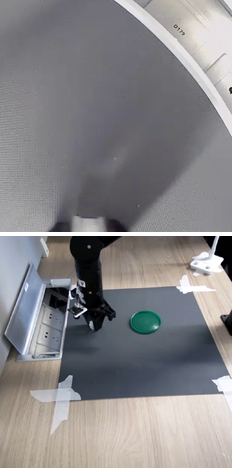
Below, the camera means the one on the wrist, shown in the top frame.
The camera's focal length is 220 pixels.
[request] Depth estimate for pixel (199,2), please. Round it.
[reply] ~0.16m
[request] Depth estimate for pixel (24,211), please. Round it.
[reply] ~0.07m
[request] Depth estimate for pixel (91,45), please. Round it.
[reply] ~0.08m
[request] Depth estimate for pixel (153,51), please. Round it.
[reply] ~0.08m
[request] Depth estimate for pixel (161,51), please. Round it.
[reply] ~0.08m
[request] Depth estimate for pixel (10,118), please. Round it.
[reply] ~0.07m
